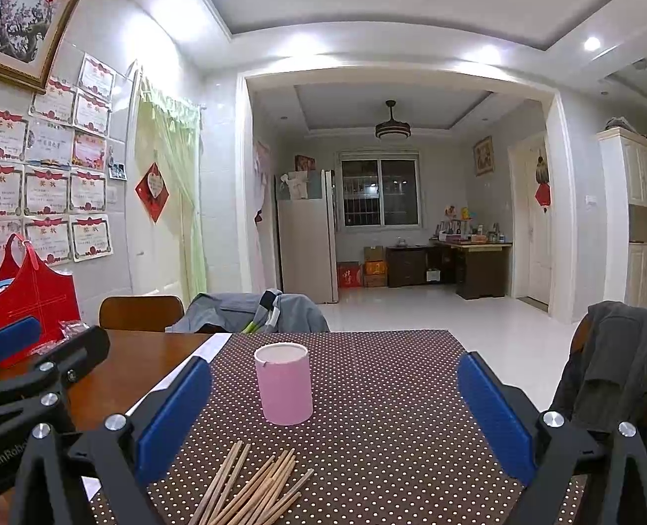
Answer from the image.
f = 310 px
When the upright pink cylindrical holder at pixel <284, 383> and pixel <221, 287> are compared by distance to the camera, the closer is the upright pink cylindrical holder at pixel <284, 383>.
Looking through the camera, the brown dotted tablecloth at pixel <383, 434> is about 0.38 m away.
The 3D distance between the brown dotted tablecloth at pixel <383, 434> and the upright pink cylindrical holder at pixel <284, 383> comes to 0.16 m.
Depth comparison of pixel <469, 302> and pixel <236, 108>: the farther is pixel <469, 302>.
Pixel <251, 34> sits 1.79 m from the camera.
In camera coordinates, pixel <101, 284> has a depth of 1.19 m.
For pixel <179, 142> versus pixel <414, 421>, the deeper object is pixel <179, 142>.
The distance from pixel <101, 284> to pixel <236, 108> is 1.78 m.
